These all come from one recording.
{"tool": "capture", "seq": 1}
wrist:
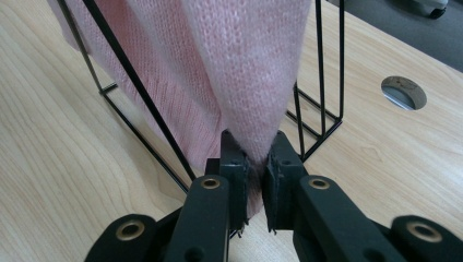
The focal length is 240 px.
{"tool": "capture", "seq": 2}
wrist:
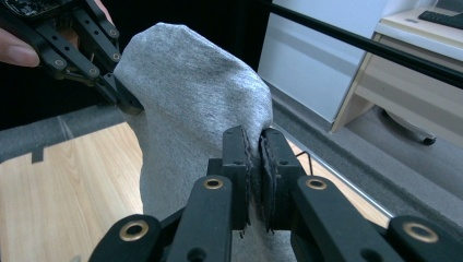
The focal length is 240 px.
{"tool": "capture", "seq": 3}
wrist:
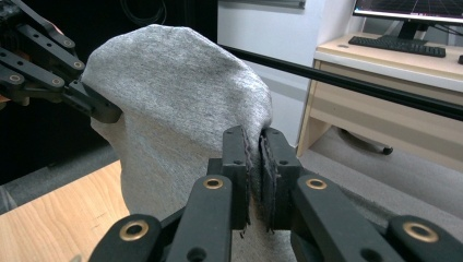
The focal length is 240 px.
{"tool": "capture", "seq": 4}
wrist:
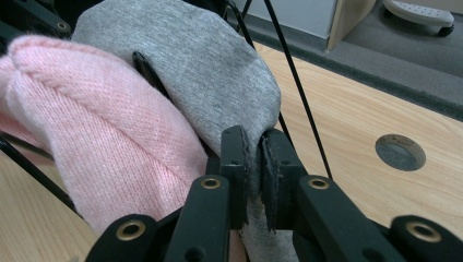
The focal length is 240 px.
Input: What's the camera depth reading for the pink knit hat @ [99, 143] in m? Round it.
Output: ~0.08 metres
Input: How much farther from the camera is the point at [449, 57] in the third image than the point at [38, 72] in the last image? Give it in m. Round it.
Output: 1.04 metres
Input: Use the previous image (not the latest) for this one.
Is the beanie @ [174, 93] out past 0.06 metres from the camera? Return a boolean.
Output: True
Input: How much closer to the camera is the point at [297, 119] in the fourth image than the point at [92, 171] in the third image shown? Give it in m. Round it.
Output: 1.16 metres
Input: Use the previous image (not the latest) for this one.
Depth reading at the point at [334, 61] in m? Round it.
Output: ~1.17 metres
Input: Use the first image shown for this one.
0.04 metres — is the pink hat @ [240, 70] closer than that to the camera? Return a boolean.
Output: False
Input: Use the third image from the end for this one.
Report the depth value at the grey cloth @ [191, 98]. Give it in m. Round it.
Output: ~0.14 metres
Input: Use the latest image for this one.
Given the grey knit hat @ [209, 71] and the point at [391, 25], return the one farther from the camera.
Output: The point at [391, 25]
